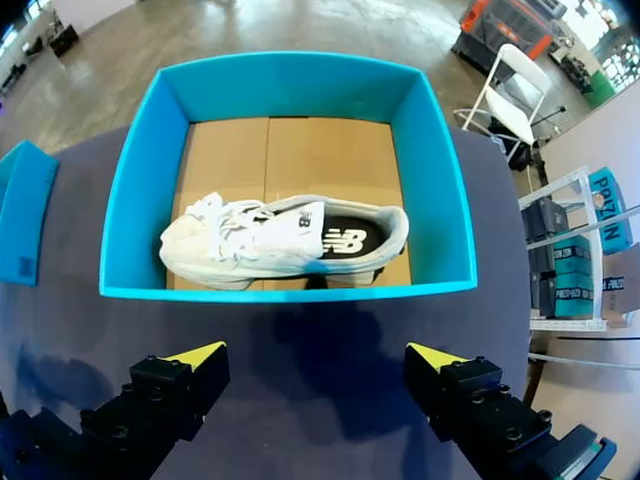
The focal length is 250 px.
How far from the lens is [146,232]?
25.2 cm

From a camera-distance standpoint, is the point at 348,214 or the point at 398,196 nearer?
the point at 348,214

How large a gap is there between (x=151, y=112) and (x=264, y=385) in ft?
1.298

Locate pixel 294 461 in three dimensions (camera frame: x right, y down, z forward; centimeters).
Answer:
(-3.8, 33.6, 25.9)

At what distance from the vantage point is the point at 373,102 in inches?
13.51

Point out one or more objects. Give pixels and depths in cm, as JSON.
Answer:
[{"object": "shoe", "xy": [279, 243], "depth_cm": 21.7}]

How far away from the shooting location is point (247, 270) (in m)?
0.240

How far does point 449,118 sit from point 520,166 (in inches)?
29.12

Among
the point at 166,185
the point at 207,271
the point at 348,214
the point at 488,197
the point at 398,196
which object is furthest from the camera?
the point at 488,197

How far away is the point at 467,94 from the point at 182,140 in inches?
91.33

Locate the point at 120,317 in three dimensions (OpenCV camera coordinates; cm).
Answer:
(-31.4, 11.4, 27.8)

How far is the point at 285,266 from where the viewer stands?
0.227 m

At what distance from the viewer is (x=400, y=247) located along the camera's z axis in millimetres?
231

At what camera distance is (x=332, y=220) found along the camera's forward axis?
0.292m

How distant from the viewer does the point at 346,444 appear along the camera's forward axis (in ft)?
0.904

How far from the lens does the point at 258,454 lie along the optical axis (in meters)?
0.256

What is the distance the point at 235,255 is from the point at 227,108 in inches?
10.20

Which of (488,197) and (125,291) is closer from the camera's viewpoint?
(125,291)
